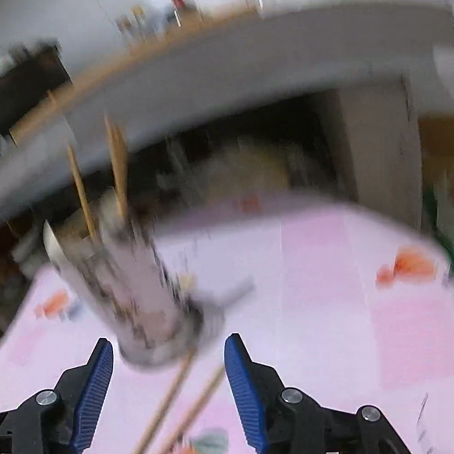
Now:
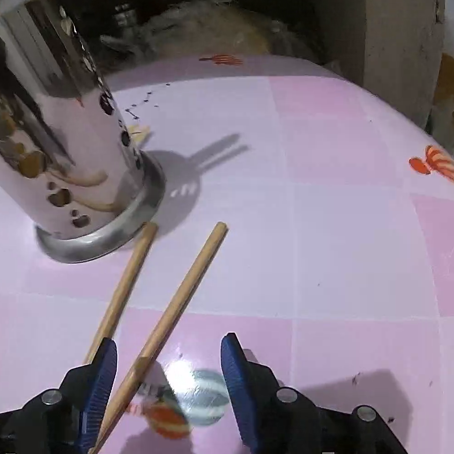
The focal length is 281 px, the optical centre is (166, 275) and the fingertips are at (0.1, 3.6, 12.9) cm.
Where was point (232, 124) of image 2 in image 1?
[251, 264]
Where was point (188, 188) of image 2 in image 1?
[217, 318]
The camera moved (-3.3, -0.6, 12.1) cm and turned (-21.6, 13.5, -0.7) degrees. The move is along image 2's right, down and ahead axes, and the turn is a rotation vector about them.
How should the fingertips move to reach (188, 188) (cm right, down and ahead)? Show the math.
Same point in image 1: (217, 318)
Lens distortion: small
Corrected for the turn = (217, 318) rotated by (21.6, -13.5, 0.7) degrees = (150, 211)
Shift in x = 150 - 188 = -38 px
Pixels from centre = 150 - 166 = -16 px
Depth = (focal length × move right - pixels from centre × move ahead) / shift = (281 × (-3.3) - (-16) × 12.1) / (-38) = (-927.3 - (-193.6)) / (-38) = -733.7 / (-38) = 19.3 cm
Right of the camera ≈ 1.6 cm
Down from the camera ≈ -6.2 cm
From the fingertips = (right, down, depth) - fingertips = (1.6, -6.2, 19.3) - (0.1, 3.6, 12.9) = (1.5, -9.8, 6.4) cm
If I closed now, would that point be between the fingertips? no
